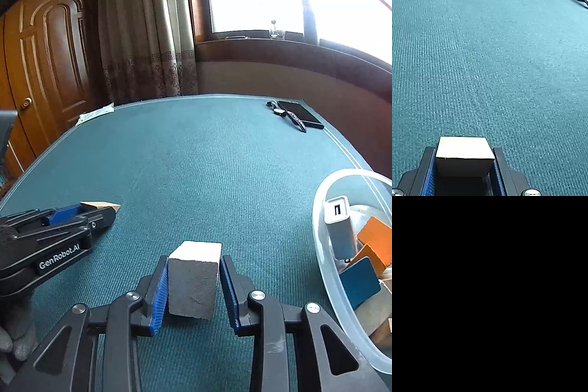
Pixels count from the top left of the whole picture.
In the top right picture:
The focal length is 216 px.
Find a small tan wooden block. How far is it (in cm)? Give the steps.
Location: (465, 162)
Edges: (435, 156), (494, 158)
Apparent size = sqrt((494 - 435)^2 + (158 - 156)^2) = 59 px
Physical size ≈ 3.0 cm
Distance = focal length * physical size / apparent size = 216 * 3.0 / 59 = 11.0 cm
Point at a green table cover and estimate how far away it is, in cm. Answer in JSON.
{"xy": [426, 52], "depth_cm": 19.7}
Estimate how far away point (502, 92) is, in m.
0.170
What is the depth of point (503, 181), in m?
0.087
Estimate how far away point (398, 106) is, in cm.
15.4
